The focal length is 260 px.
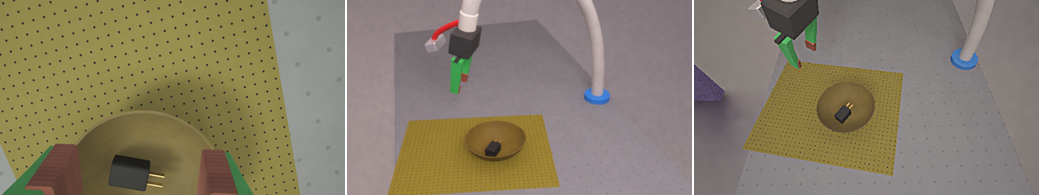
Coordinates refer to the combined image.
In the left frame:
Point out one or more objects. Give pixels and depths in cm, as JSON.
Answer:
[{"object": "charger", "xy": [131, 173], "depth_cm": 29.2}]

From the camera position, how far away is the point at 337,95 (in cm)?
32.0

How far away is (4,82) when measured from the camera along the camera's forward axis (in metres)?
0.296

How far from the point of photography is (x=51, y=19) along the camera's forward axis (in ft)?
0.936

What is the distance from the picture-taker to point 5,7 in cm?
28.0

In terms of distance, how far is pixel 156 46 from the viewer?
29.7 cm

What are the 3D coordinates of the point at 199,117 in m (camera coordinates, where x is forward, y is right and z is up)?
(0.316, 0.033, -0.024)

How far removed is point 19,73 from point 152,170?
19.6 cm

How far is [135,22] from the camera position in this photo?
291 millimetres

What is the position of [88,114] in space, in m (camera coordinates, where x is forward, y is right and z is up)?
(0.308, -0.102, -0.020)

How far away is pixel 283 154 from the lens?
1.088 ft

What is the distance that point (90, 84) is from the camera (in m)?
0.302

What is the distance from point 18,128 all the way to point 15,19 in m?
0.127
